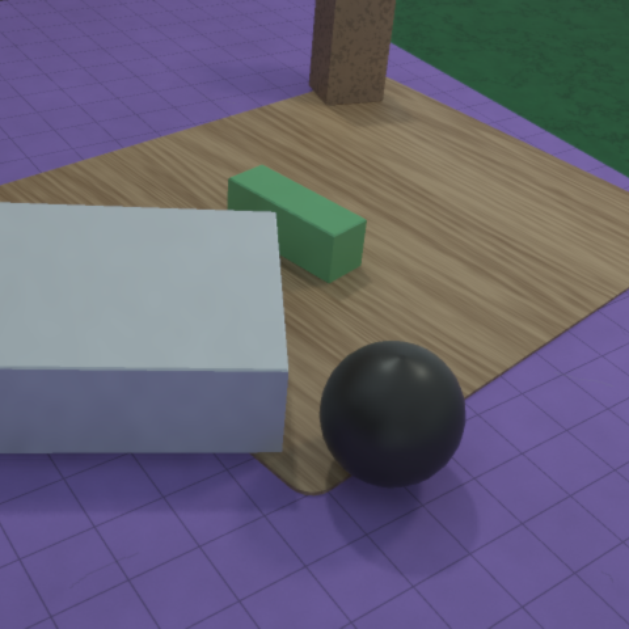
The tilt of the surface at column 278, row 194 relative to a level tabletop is 1°.
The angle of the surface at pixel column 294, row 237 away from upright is 0°.
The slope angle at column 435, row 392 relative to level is 37°.
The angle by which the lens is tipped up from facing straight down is 53°.
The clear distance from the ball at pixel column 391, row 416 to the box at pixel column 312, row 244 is 9.9 centimeters.
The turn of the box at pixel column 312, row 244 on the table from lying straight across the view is 43°.
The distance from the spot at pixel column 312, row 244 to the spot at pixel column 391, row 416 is 16.1 centimeters.
